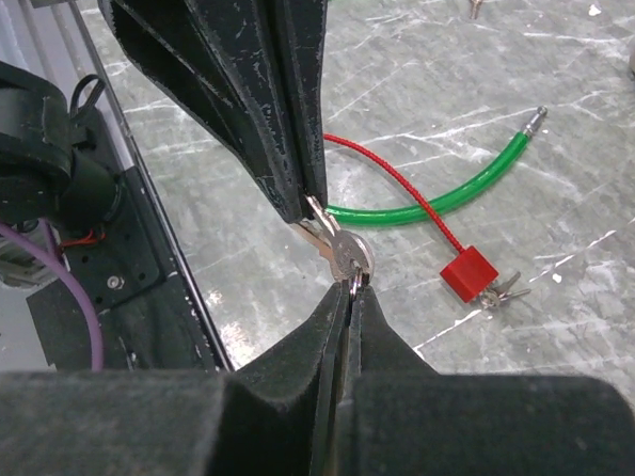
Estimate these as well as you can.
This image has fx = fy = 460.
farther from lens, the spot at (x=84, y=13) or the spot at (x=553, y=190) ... The spot at (x=84, y=13).
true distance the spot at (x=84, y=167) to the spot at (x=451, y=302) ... 0.307 m.
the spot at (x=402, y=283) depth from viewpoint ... 0.365 m.
